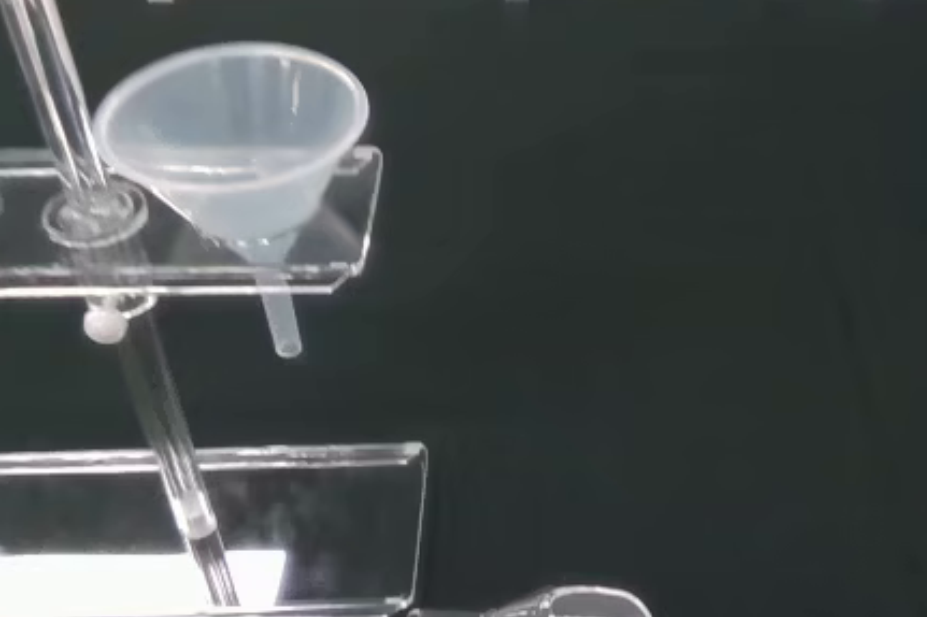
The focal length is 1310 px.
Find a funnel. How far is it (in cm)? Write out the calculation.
Pixel: (233, 138)
Opposite edges: (140, 71), (326, 182)
Size in the image = √((326 - 140)² + (182 - 71)²) = 217 px
True size ≈ 7.9 cm
Distance from the camera = focal length × true size / size in the image = 1310 × 7.9 / 217 = 47.7 cm
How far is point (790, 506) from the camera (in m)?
0.623
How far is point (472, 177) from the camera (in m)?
0.815
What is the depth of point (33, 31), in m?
0.433
